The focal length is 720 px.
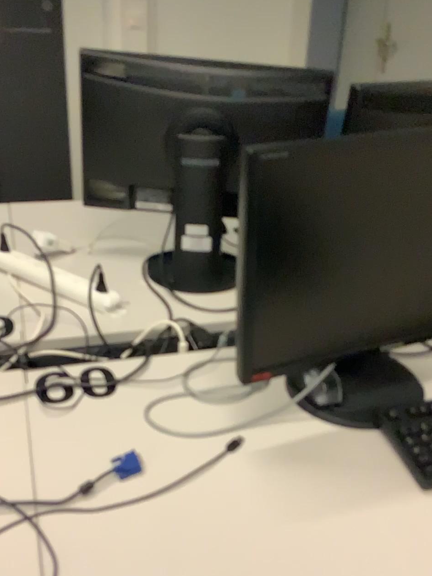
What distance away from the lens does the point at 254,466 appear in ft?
3.62

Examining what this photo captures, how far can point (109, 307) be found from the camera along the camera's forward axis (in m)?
1.54

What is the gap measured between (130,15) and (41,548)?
3344 millimetres

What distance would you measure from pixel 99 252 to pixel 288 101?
0.58m

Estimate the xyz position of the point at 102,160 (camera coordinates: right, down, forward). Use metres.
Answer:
(-0.26, -0.29, 1.64)

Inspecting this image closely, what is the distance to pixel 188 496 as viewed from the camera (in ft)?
3.41

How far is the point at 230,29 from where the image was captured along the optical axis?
3976 millimetres

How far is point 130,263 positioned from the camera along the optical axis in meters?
1.74

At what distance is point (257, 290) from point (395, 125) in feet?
2.53

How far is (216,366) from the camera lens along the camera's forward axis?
1.34 meters

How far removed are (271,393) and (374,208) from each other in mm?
378

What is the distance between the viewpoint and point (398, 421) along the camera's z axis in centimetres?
117

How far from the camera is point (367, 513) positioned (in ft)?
3.33

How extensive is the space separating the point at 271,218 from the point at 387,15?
108 inches

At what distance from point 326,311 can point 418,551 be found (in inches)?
14.7

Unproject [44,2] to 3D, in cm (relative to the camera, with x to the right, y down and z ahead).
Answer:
(-88, -147, 373)

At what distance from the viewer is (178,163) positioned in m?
1.53

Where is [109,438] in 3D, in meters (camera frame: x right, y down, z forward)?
(-0.17, 0.24, 1.15)
